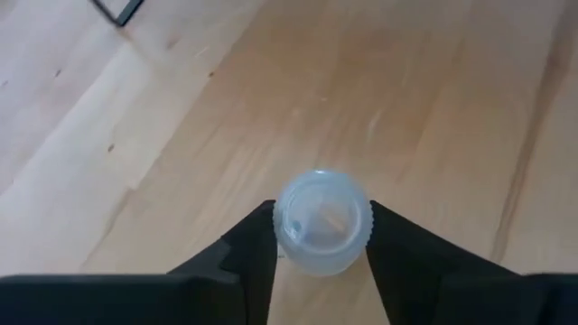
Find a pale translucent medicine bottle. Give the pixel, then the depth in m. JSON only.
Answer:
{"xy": [322, 221], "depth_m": 0.096}

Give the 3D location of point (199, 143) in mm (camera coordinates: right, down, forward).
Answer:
(-60, -14, 190)

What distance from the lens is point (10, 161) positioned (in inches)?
8.48

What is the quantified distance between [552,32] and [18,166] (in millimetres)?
367

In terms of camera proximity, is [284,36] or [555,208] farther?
[284,36]

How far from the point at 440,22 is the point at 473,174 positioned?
0.108 m

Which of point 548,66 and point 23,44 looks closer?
point 548,66

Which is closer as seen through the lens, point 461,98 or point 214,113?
point 461,98

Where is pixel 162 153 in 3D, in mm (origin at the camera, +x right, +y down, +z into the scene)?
(-85, -8, 193)

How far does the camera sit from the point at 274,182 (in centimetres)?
17.0

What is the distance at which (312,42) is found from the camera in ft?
0.674

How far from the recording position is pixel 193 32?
232 millimetres

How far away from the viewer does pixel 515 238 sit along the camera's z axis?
0.447ft

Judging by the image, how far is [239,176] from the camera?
17.6cm

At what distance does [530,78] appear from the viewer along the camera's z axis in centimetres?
16.5

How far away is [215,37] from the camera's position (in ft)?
0.739

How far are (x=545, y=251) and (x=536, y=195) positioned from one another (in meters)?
0.027

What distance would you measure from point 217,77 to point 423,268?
0.188 metres
